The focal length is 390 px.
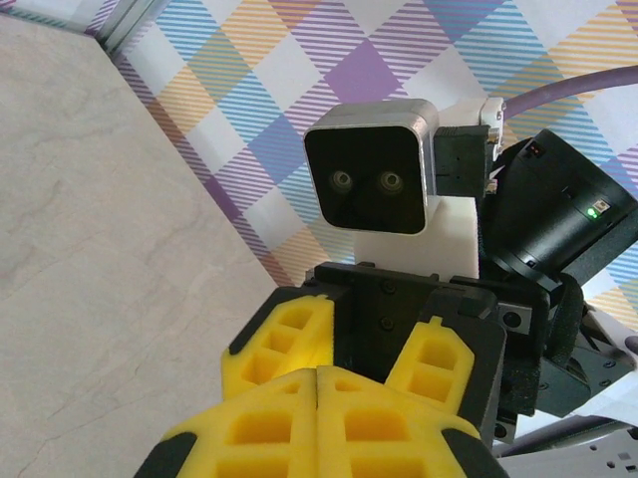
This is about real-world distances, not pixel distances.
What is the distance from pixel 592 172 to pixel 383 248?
0.097 metres

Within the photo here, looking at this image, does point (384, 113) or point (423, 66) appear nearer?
point (384, 113)

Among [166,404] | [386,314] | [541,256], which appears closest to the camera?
[386,314]

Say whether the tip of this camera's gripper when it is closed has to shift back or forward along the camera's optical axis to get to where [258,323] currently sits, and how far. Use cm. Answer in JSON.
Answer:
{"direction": "forward", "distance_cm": 4.3}

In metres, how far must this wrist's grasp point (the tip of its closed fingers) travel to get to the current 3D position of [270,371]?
0.031

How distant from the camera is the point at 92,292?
384 millimetres

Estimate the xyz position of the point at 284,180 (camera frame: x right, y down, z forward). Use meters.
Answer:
(-0.050, -0.105, 0.688)

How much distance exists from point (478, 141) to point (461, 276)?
61 mm

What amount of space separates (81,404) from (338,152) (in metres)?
0.319

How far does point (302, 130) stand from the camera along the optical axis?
2.151 ft

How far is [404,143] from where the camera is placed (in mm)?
123

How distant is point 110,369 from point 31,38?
458 mm

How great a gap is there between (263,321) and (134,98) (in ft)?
2.024

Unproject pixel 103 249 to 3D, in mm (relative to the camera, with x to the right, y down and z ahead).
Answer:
(-228, 10, 422)

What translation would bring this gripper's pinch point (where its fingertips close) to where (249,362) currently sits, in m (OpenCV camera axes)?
(-0.020, 0.003, 0.028)

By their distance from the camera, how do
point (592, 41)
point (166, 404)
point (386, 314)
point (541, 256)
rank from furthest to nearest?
point (592, 41)
point (166, 404)
point (541, 256)
point (386, 314)

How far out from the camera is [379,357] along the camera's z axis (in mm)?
160

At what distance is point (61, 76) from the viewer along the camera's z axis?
1.703ft

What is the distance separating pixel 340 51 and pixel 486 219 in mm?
498

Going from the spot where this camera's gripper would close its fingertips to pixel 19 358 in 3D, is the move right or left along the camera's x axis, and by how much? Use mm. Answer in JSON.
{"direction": "left", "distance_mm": 232}

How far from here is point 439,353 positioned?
4.49 inches

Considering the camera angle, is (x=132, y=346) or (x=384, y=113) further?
(x=132, y=346)

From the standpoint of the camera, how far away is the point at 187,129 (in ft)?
2.332

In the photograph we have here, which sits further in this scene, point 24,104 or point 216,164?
point 216,164

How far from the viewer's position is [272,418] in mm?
70

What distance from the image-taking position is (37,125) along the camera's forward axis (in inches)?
17.40

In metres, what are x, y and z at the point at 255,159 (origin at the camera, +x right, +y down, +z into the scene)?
(-0.102, -0.142, 0.692)
